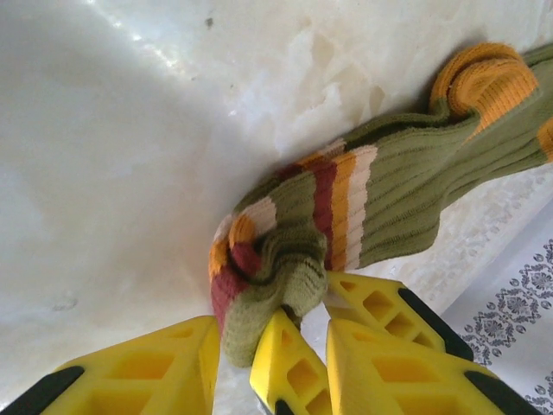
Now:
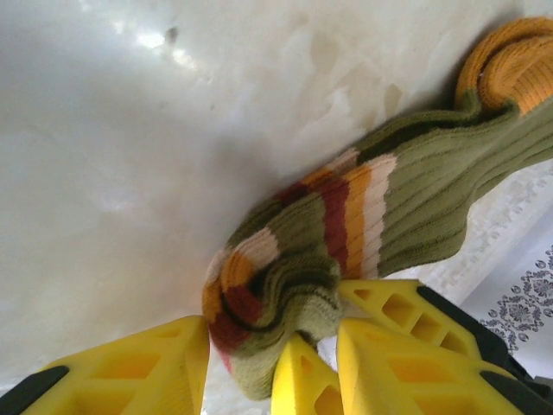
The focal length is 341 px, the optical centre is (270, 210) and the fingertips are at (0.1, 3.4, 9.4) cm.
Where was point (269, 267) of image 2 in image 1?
[267, 234]
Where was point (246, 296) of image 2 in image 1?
[248, 252]
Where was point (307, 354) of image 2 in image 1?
[288, 328]
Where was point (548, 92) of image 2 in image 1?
[507, 107]
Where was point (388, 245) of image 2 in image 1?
[369, 235]
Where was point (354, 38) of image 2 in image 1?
[347, 43]
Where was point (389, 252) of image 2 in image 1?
[369, 242]
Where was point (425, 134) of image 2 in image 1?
[402, 130]
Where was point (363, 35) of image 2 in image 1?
[354, 41]
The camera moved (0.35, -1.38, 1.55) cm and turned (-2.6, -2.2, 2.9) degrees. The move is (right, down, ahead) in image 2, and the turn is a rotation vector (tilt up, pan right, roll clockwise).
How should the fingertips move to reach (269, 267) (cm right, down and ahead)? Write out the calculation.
Match in image 1: (267, 234)
Lens distortion: small
Corrected for the turn = (267, 234) rotated by (2.6, 2.2, -2.9) degrees = (281, 218)
Parallax in y = 218 - 267 = -49 px
Pixels from centre = 218 - 210 = 8 px
Depth = (focal length * move down - pixels from centre * move ahead) / parallax = (341 * (-1.38) - 8 * 1.55) / (-49) = (-470.58 - 12.4) / (-49) = -482.98 / (-49) = 9.9 cm
Right of the camera = (x - centre x) * depth / focal length = (269 - 270) * 9.9 / 341 = 0.0 cm
Down from the camera = (y - centre y) * depth / focal length = (267 - 210) * 9.9 / 341 = 1.7 cm
From the fingertips = (right, down, depth) - fingertips = (0.0, 1.7, 9.9) - (0.1, 3.4, 9.4) = (-0.1, -1.7, 0.5) cm
If I closed now, would that point be between the fingertips? maybe
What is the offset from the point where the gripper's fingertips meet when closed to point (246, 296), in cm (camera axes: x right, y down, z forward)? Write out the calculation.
Match in image 1: (248, 252)
Lens distortion: small
Corrected for the turn = (248, 252) rotated by (2.6, 2.2, -2.9) degrees = (263, 237)
Parallax in y = 237 - 296 = -59 px
Pixels from centre = 237 - 210 = 27 px
Depth = (focal length * move down - pixels from centre * move ahead) / parallax = (341 * (-1.38) - 27 * 1.55) / (-59) = (-470.58 - 41.85) / (-59) = -512.43 / (-59) = 8.7 cm
Right of the camera = (x - centre x) * depth / focal length = (246 - 270) * 8.7 / 341 = -0.6 cm
Down from the camera = (y - centre y) * depth / focal length = (296 - 210) * 8.7 / 341 = 2.2 cm
From the fingertips = (right, down, depth) - fingertips = (-0.6, 2.2, 8.7) - (0.1, 3.4, 9.4) = (-0.7, -1.2, -0.7) cm
If I closed now, would that point be between the fingertips? maybe
